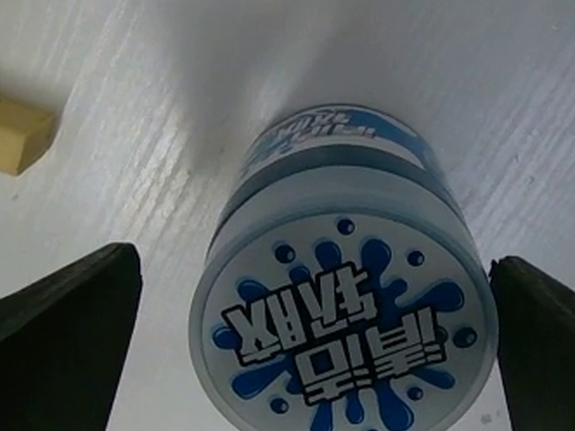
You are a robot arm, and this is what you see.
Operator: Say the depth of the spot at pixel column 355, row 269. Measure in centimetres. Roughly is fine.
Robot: 13 cm or so.
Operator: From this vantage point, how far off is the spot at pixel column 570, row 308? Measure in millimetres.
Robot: I'd say 104 mm.
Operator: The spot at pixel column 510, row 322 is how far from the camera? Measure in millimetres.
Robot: 129 mm.
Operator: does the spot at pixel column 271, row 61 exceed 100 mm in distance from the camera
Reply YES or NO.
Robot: YES
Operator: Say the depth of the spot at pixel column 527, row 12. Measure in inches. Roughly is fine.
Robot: It's 7 in away.
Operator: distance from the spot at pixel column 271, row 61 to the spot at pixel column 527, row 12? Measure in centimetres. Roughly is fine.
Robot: Looks like 7 cm.
